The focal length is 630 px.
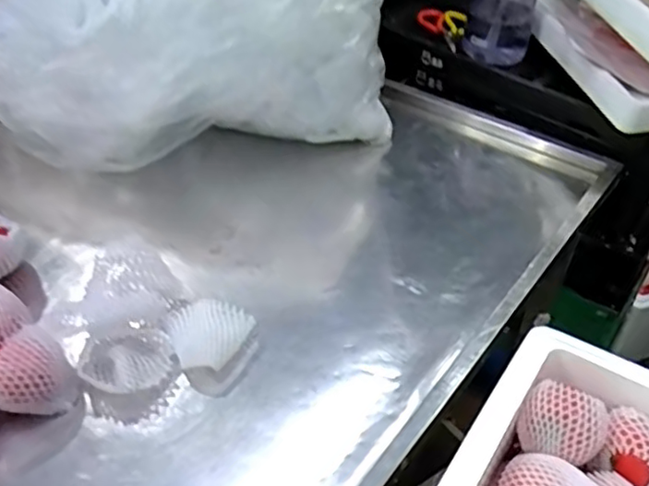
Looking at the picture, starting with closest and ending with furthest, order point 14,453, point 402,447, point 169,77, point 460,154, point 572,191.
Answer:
point 402,447 < point 14,453 < point 169,77 < point 572,191 < point 460,154

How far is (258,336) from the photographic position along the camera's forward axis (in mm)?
708

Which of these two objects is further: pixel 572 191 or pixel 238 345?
pixel 572 191

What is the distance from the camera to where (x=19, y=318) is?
0.661 m

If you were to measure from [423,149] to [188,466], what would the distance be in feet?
2.048

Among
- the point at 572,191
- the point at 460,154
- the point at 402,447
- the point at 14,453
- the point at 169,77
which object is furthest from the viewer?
the point at 460,154

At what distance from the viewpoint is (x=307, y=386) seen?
0.648 meters

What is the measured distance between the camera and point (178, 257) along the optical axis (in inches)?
31.49

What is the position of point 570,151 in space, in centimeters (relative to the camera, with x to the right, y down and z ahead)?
(38.6, -13.9, 98.5)

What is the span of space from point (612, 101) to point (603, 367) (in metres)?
0.446

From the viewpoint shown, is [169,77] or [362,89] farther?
[362,89]

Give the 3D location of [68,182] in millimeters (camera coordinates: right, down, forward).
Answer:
(-349, -77, 932)

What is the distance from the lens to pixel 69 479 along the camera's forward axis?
0.586m

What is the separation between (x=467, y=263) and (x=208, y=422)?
1.251ft

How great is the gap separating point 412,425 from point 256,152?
0.542 m

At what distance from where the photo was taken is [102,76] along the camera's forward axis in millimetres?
858

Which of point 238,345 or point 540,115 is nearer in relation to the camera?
point 238,345

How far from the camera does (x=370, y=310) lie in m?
0.741

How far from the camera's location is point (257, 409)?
2.081 ft

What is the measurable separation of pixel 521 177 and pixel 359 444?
0.580 metres

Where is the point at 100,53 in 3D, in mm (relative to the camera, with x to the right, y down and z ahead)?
(-269, -225, 843)

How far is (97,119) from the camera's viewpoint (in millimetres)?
901

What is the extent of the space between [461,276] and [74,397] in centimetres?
46.1
